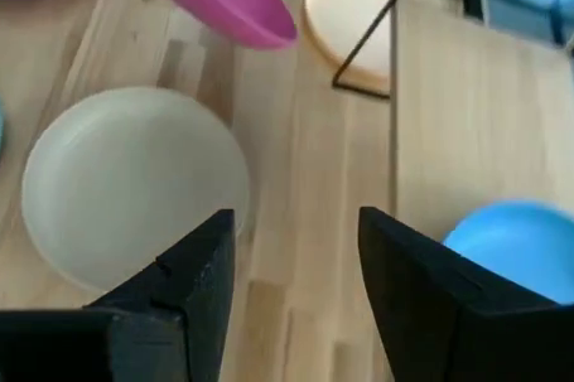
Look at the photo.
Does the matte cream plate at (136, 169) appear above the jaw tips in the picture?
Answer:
Yes.
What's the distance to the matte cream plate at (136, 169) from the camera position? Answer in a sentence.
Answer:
In this image, the depth of the matte cream plate at (136, 169) is roughly 40.8 cm.
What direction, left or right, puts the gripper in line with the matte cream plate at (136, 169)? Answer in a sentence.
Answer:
The matte cream plate at (136, 169) lies to the gripper's left.
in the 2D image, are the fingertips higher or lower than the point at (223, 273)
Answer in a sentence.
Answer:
The fingertips are higher in the 2D image.
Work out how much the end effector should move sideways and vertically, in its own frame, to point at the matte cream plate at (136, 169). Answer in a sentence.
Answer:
The in-plane displacement from the gripper axis to the matte cream plate at (136, 169) amounts to 13.5 cm to the left and 10.1 cm down.
